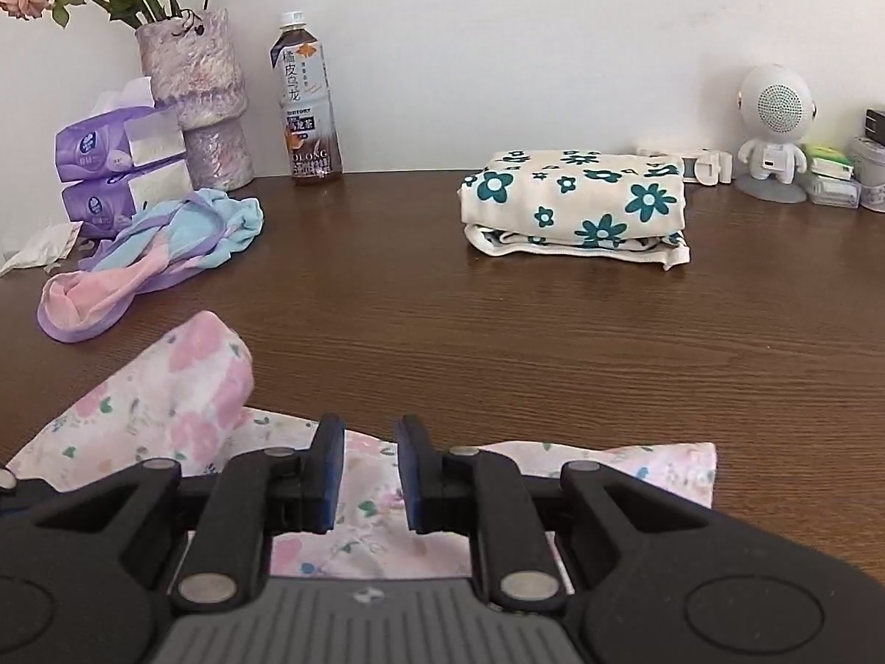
Input: Direction check: does moving the white robot speaker to the tea bottle mean going left or right in the image?
a: right b: left
Output: b: left
Input: Is the width of the tea bottle under 4.6cm?
a: No b: Yes
Output: a: No
Input: Which is it for the tea bottle to reach the white robot speaker: farther from the camera, or closer to it?
a: closer b: farther
Output: a: closer
